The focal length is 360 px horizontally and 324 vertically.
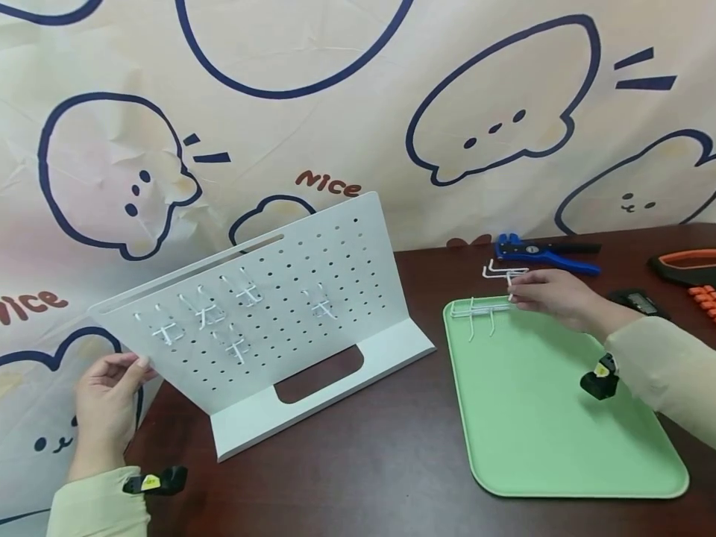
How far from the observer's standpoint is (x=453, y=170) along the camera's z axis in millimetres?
598

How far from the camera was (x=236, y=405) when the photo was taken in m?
0.54

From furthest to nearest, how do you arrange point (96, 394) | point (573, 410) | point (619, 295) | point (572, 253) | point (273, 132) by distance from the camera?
point (572, 253) → point (619, 295) → point (273, 132) → point (573, 410) → point (96, 394)

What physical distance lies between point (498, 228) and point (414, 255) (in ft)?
0.56

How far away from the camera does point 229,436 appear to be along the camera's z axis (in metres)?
0.50

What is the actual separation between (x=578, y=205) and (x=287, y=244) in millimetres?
532

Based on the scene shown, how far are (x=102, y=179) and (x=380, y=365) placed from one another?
1.620 ft

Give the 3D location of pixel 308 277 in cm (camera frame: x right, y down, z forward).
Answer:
(-6.6, 1.3, 47.3)

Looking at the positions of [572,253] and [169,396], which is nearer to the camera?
[169,396]

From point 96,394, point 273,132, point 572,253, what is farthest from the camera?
point 572,253

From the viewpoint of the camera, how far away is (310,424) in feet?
1.64

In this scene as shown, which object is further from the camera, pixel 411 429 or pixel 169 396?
pixel 169 396

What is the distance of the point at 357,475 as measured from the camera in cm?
44.4

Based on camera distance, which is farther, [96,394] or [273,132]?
[273,132]

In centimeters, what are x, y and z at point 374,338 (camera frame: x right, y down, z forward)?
(2.7, 12.7, 58.5)

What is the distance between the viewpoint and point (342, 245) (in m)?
0.47

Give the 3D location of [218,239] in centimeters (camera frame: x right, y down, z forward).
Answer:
(-27.6, -6.3, 70.0)

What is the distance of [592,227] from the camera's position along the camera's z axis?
2.224ft

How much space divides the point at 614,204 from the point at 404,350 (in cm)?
46.9

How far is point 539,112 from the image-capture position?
20.62 inches

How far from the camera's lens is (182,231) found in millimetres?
655

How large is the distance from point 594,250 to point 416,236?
31.5 cm

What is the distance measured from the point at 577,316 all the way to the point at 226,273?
1.382 feet
